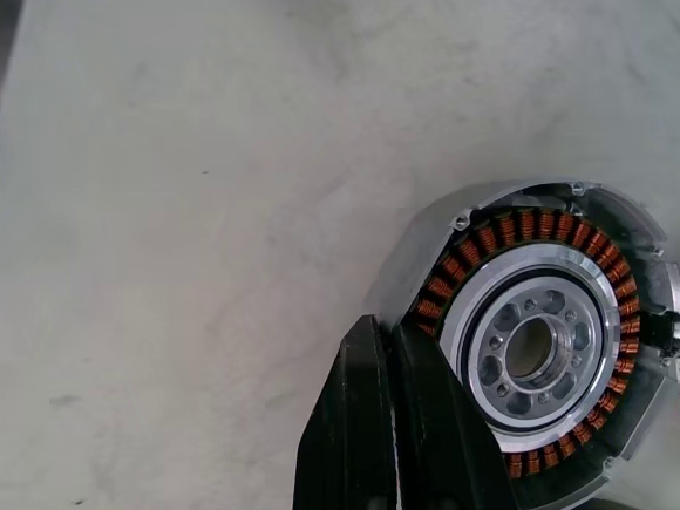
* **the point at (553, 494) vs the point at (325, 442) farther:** point at (553, 494)
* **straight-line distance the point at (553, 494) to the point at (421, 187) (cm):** 9.4
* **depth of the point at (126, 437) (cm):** 13.2
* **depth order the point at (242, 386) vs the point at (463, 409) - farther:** point at (242, 386)
